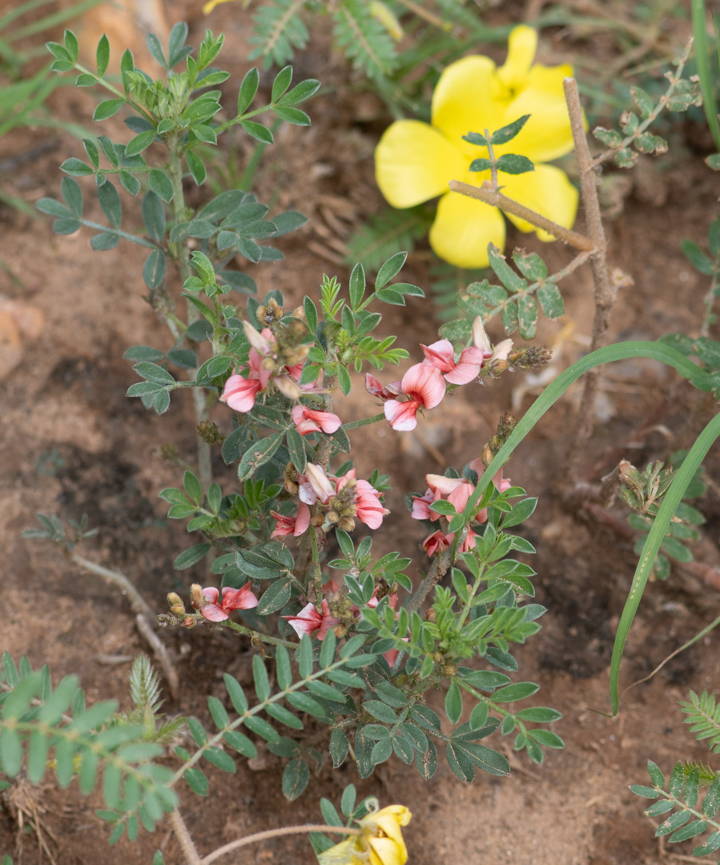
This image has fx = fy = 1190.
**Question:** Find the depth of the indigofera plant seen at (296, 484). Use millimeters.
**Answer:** 194 millimeters

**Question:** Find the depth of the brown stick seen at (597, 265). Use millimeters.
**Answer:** 222 millimeters

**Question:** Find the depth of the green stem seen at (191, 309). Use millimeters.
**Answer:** 220 millimeters

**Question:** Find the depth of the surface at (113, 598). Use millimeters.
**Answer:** 244 millimeters

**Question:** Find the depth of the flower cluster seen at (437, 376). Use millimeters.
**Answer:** 191 millimeters

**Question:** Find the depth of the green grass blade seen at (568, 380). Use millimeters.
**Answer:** 205 millimeters

